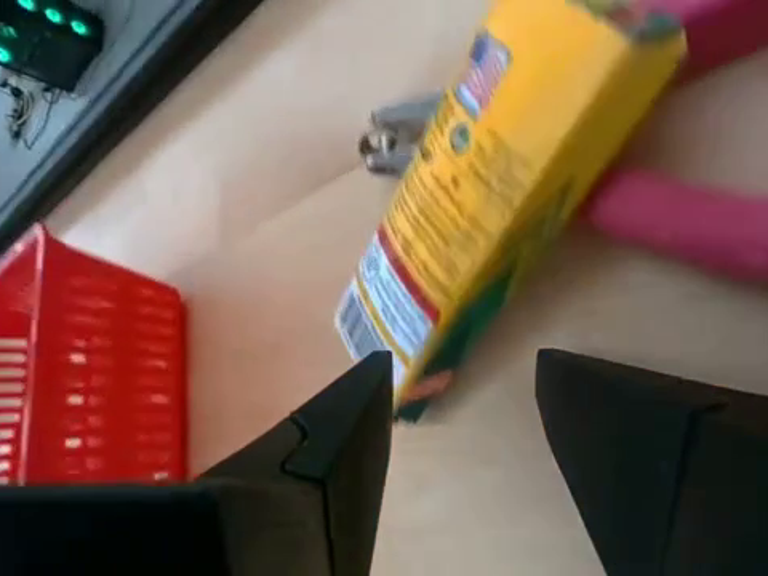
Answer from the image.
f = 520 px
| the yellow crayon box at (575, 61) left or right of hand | right |
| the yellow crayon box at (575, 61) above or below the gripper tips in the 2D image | above |
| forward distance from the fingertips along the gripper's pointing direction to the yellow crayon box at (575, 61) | 7mm |
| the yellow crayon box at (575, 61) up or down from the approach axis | up |
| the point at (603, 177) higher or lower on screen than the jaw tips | higher |
